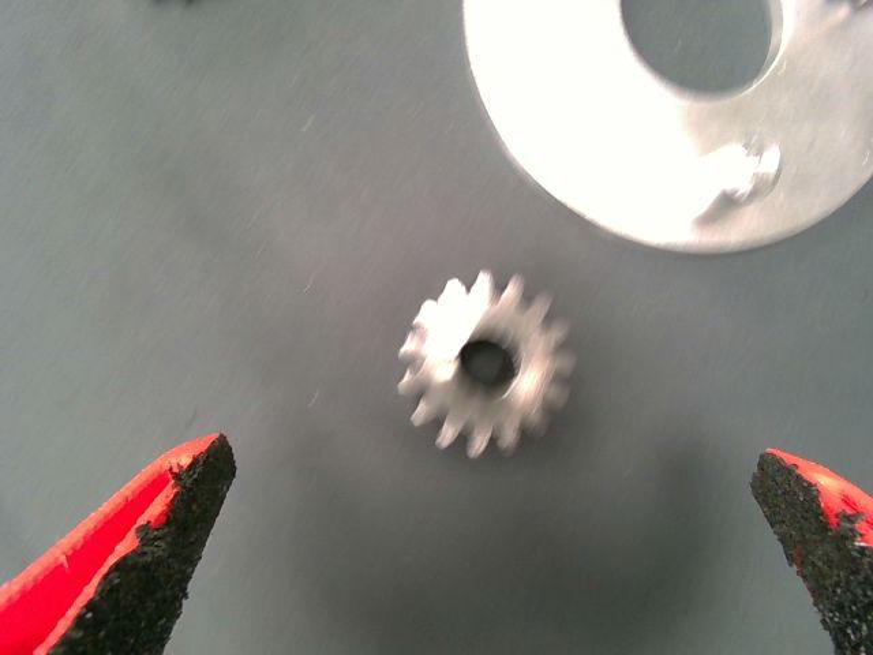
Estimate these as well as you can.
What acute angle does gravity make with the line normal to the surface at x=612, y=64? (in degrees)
1°
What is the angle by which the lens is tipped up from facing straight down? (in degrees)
3°
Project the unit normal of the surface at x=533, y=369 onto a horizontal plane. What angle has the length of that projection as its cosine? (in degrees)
85°
